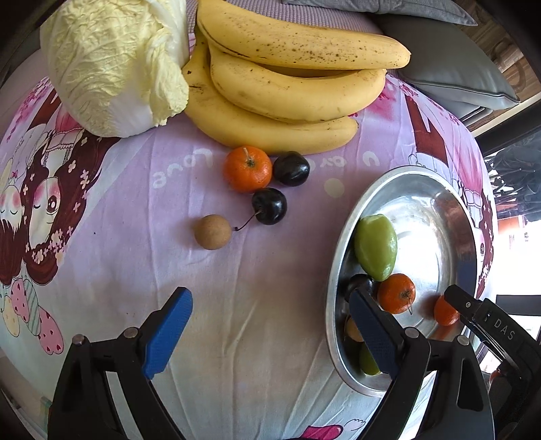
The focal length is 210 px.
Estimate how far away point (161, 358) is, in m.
0.07
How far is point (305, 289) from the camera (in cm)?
16.1
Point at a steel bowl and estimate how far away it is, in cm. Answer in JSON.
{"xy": [431, 220], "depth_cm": 18.9}
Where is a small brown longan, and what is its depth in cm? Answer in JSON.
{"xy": [211, 229], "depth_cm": 13.9}
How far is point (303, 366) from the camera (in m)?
0.15
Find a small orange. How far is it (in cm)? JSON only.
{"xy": [247, 167], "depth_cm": 14.1}
